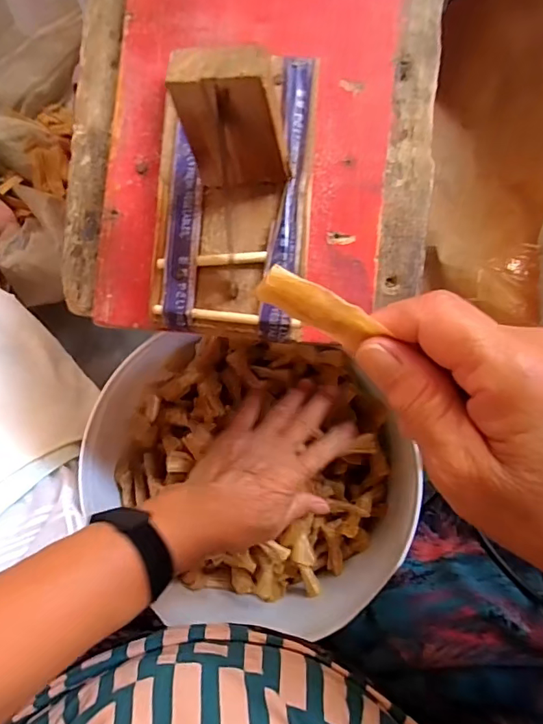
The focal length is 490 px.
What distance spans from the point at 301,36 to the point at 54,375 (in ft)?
1.42

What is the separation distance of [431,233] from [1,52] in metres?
0.71

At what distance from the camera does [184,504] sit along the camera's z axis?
360mm

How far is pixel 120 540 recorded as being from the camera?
31.7 centimetres

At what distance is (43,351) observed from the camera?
57.9 cm

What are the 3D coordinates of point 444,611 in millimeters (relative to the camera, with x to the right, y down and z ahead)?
(128, 185, 360)

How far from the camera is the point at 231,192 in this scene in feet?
0.90

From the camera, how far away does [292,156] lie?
27.1 cm

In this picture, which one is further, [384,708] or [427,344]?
[384,708]

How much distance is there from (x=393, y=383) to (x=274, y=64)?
0.679 feet

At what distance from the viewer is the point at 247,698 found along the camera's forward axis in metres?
0.30

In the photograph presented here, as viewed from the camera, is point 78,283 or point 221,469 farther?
point 221,469

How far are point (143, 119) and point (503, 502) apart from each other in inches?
11.27

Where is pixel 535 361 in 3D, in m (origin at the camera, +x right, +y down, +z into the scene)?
(0.085, 0.000, 0.156)

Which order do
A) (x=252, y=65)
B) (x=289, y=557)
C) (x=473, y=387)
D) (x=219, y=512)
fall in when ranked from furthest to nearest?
(x=289, y=557)
(x=219, y=512)
(x=252, y=65)
(x=473, y=387)

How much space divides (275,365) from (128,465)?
0.563 feet

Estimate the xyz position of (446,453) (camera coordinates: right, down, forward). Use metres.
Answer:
(0.062, 0.033, 0.173)

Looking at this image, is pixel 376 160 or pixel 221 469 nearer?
pixel 376 160

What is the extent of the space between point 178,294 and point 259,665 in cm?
24.5

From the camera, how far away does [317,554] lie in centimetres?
48.1

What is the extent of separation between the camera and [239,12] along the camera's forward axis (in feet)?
0.98

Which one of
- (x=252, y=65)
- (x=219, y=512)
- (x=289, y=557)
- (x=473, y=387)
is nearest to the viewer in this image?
(x=473, y=387)

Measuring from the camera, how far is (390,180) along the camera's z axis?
0.982 feet
